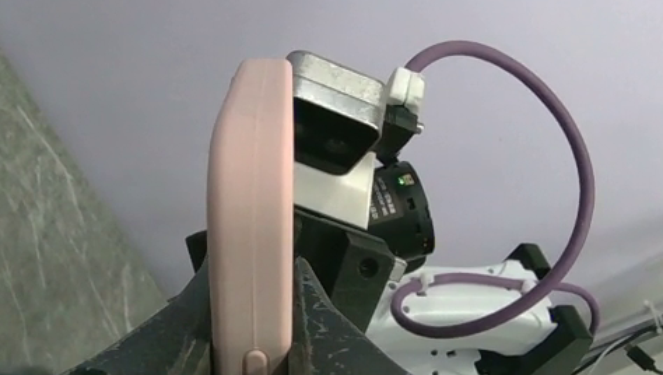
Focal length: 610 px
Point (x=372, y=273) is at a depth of 0.238 m.
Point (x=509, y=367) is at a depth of 0.497 m.
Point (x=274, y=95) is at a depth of 0.094 m.
